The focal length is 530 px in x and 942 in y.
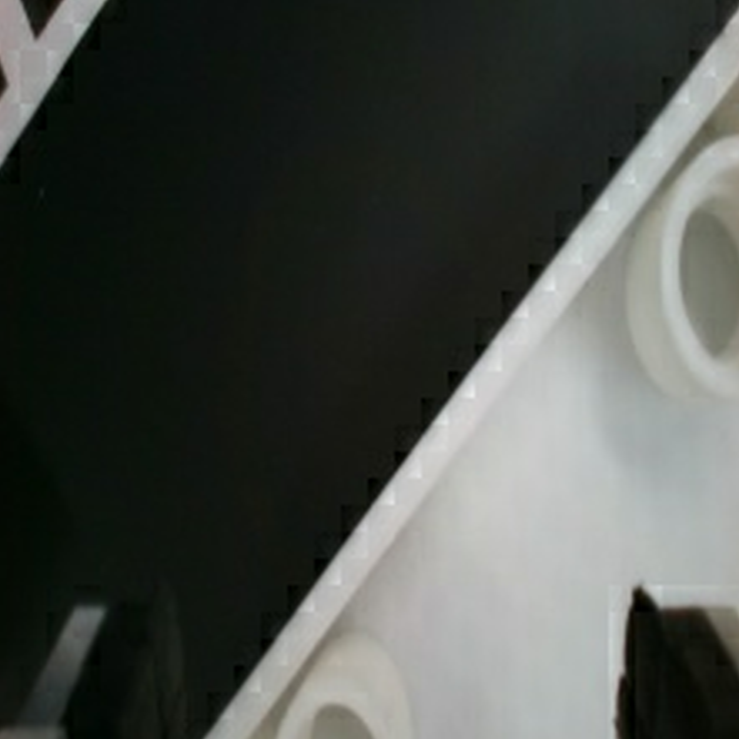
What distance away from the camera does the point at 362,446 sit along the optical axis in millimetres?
156

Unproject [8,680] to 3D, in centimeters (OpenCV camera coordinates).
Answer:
(-12.0, 5.8, 17.6)

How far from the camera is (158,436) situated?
16.8cm

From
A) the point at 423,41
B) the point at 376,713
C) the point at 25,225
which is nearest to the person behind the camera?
the point at 376,713

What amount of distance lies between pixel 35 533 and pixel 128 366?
45 millimetres

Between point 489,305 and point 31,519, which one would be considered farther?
point 31,519

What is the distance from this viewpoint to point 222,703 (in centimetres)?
16.1

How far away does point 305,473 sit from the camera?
0.159 meters

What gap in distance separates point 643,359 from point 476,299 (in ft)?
0.145

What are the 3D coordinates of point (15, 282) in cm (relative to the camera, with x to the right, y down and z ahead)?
(-12.0, -1.7, 18.0)

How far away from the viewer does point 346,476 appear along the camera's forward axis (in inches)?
6.17

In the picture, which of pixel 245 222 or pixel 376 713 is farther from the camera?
pixel 245 222

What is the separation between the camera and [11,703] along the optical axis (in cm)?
17.6

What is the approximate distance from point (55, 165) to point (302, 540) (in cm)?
11.0

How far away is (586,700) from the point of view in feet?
0.467

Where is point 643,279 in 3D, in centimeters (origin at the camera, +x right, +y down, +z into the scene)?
(6.7, -1.2, 13.0)

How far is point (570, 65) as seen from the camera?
0.149 metres

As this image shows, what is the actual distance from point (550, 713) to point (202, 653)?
0.103 metres

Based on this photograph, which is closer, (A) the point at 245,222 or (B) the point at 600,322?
(B) the point at 600,322

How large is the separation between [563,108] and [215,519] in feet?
0.406

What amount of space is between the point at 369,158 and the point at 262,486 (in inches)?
2.55

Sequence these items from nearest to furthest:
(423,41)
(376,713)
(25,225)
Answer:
1. (376,713)
2. (423,41)
3. (25,225)

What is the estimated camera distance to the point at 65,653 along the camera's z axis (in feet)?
0.240
